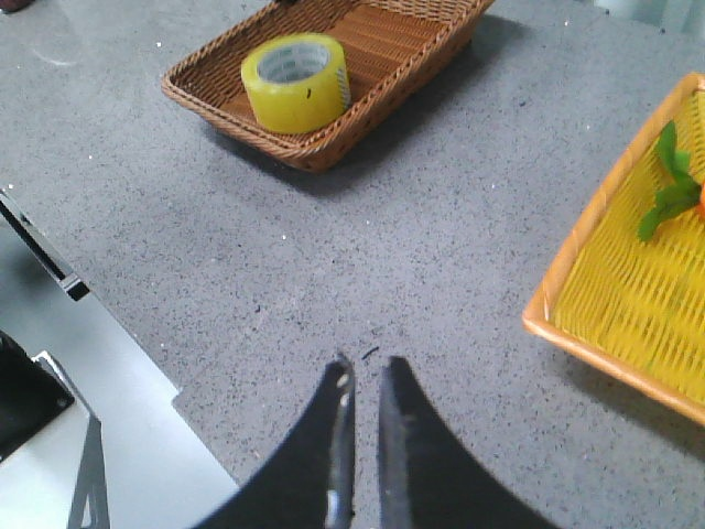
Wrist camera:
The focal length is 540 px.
deeper of point (x=633, y=99) and point (x=613, y=382): Point (x=633, y=99)
depth of point (x=685, y=261): 40.6 centimetres
point (x=613, y=382) distance from point (x=633, y=99): 31.4 centimetres
point (x=300, y=354) vs point (x=12, y=399) farther: Point (x=12, y=399)
point (x=452, y=347) distance to camera: 40.3 centimetres
estimated depth of point (x=429, y=279): 44.7 centimetres
point (x=429, y=279) distance from point (x=452, y=347): 6.6 centimetres
